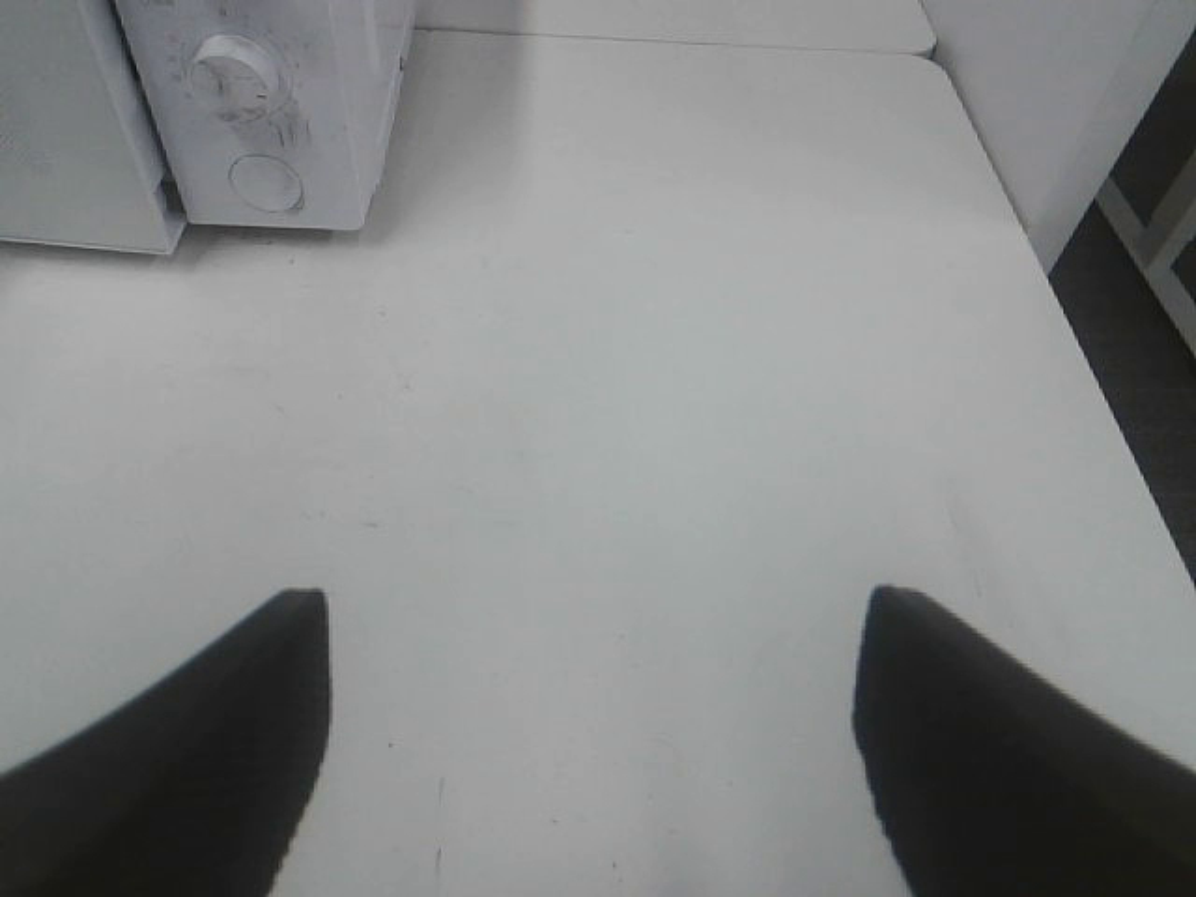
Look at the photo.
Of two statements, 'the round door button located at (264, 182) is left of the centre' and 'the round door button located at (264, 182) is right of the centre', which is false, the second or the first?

the second

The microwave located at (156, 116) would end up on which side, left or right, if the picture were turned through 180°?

right

